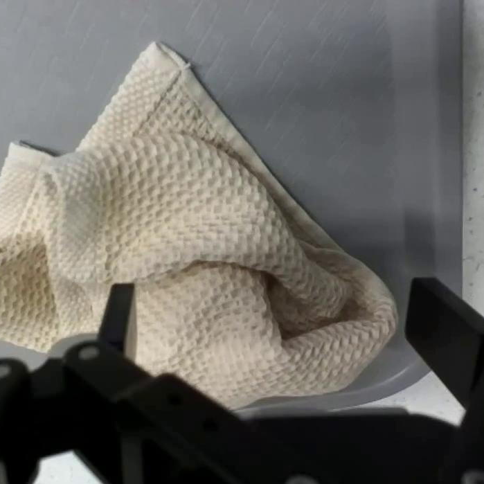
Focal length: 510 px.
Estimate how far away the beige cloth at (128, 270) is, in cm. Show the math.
Real size ~ 15.1 cm
Edge pixels: (16, 145), (247, 403)
Apparent size = sqrt((247 - 16)**2 + (403 - 145)**2) = 346 px
Distance = focal length * real size / apparent size = 510 * 15.1 / 346 = 22.3 cm
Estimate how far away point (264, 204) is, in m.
0.210
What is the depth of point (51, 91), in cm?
21.4
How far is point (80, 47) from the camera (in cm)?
20.5
